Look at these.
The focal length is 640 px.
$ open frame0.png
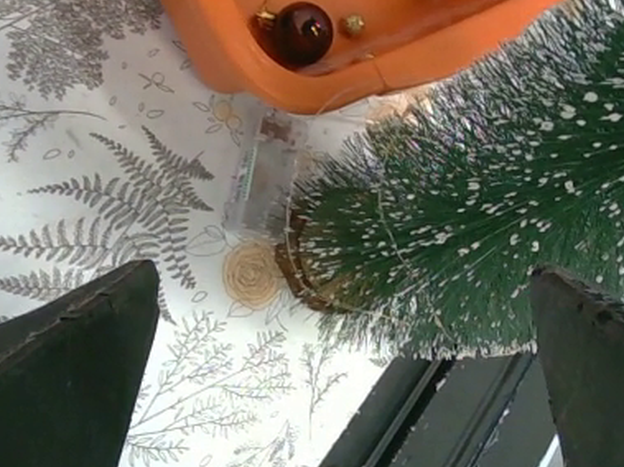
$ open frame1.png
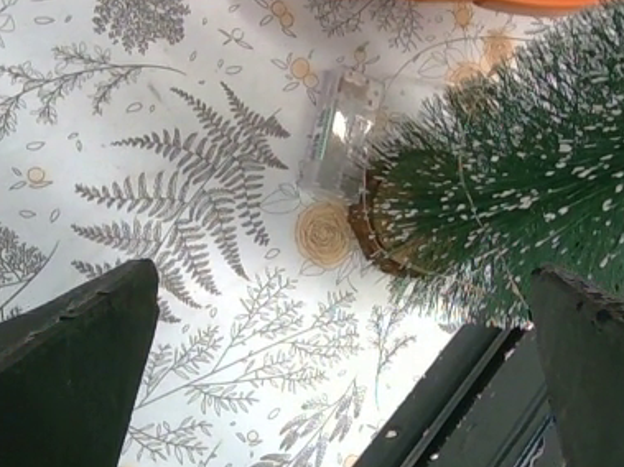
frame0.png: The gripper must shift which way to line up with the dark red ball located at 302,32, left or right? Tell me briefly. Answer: Left, judging by the image.
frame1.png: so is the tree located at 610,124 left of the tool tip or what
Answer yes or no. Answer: no
